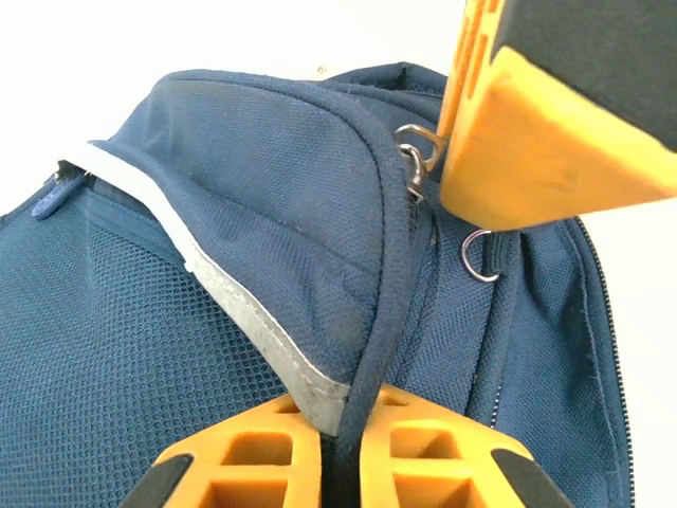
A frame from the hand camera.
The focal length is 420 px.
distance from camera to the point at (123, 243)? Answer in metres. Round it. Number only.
0.15

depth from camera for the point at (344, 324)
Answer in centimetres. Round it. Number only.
8

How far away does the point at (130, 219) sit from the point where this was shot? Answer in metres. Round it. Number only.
0.15

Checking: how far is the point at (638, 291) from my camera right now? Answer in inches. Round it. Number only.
7

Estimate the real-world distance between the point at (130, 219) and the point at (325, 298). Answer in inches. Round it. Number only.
4

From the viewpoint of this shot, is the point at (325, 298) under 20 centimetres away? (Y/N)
Y

